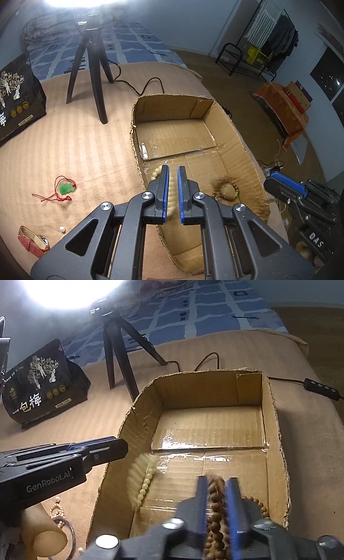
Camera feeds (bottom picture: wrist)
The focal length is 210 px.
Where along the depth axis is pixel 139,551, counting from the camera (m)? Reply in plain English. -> Pixel 139,551 has a depth from the camera of 0.065 metres.
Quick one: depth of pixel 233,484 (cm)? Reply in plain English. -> The depth of pixel 233,484 is 10.6 centimetres.
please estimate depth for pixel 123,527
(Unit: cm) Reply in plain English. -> From the lens, pixel 123,527 is about 22.1 centimetres away.
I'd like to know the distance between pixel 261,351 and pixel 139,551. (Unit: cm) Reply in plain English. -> The 3D distance between pixel 261,351 and pixel 139,551 comes to 43.6 centimetres.
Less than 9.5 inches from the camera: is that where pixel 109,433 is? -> No.
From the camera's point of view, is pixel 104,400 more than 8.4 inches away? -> Yes.
